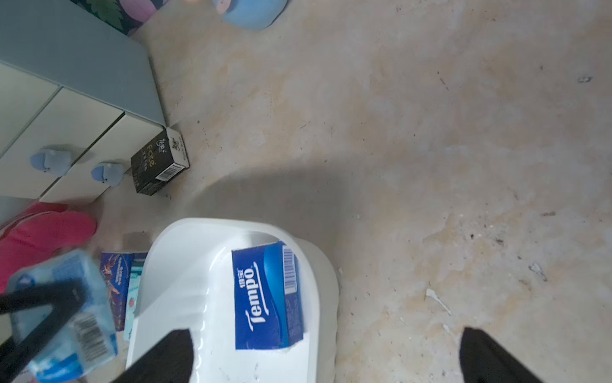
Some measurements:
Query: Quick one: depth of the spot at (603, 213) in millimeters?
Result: 168
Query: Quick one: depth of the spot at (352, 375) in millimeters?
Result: 220
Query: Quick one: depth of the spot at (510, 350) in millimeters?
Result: 179
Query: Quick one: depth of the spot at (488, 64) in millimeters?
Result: 208
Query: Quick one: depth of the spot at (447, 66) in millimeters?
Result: 221
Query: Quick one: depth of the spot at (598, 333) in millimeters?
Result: 162
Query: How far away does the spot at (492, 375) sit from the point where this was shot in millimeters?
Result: 78
